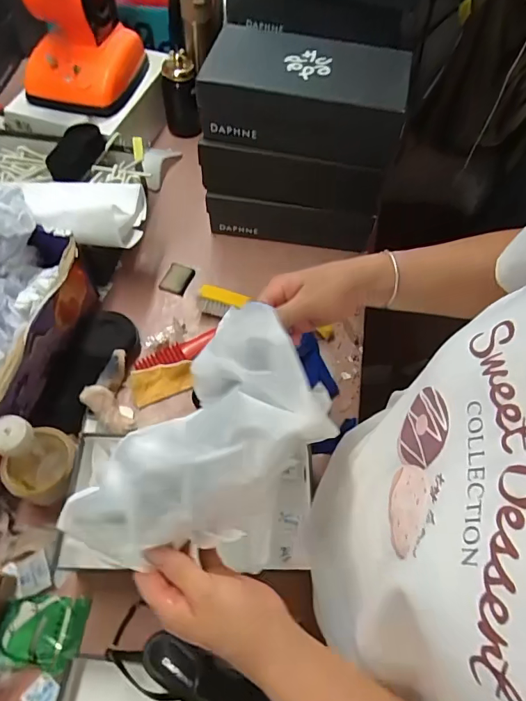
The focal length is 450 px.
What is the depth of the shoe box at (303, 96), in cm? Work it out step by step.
Edge pixels: (197, 79), (406, 113)
Physical size ~ 32.2 cm
Apparent size = sqrt((406 - 197)**2 + (113 - 79)**2) = 212 px
Distance = focal length * physical size / apparent size = 450 * 32.2 / 212 = 68.3 cm
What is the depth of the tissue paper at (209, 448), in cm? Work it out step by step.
Edge pixels: (275, 312), (72, 547)
Physical size ~ 25.5 cm
Apparent size = sqrt((275 - 72)**2 + (547 - 312)**2) = 311 px
Distance = focal length * physical size / apparent size = 450 * 25.5 / 311 = 36.9 cm
